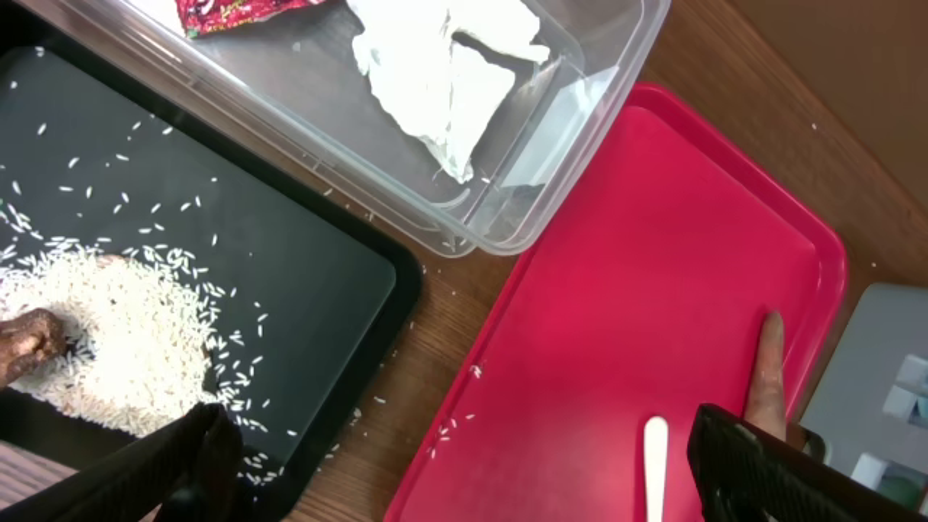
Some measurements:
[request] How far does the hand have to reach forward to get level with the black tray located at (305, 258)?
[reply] 0.199 m
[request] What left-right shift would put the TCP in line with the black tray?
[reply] left by 0.102 m
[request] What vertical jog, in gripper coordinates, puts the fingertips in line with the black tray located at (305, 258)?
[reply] down by 0.058 m
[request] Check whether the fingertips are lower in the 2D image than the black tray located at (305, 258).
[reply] yes
